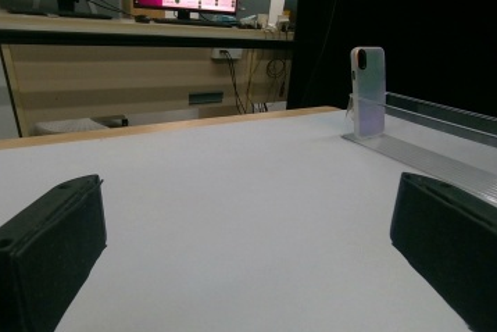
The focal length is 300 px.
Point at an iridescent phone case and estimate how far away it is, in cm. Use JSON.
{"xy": [367, 93], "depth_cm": 48.6}
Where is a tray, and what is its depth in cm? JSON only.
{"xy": [436, 163], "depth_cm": 41.3}
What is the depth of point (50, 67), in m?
1.268
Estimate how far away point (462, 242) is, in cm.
7.1
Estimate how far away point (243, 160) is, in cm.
40.6
